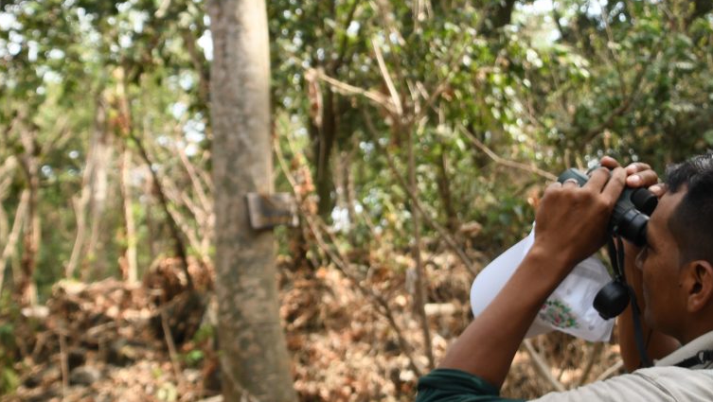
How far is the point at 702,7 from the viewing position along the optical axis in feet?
34.2

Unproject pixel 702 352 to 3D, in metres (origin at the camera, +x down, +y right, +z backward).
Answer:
(0.23, 0.53, -1.27)

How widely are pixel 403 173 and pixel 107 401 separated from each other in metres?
3.61

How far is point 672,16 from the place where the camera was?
629 centimetres

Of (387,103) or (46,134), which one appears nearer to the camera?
(387,103)

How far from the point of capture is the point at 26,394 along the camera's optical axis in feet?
28.0

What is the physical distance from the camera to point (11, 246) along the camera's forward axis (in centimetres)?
1166

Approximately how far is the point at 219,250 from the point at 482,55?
2.83m

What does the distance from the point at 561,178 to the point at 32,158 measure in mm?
9704

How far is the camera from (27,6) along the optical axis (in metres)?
7.47

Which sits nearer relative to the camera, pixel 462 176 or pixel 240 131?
pixel 240 131

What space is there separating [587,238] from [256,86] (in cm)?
357

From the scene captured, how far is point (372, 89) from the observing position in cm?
675

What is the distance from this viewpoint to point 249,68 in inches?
186

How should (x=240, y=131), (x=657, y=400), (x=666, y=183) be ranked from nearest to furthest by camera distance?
(x=657, y=400) → (x=666, y=183) → (x=240, y=131)

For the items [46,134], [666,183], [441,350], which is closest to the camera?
[666,183]

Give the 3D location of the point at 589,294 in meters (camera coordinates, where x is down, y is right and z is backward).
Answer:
(0.17, 0.43, -1.52)

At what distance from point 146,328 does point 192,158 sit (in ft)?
6.96

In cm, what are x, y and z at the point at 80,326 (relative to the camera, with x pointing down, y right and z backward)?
(145, -318, -958)

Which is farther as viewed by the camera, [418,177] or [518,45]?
[418,177]

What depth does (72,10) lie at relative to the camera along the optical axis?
24.7ft

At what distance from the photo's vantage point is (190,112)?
7.65m

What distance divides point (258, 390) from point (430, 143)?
109 inches
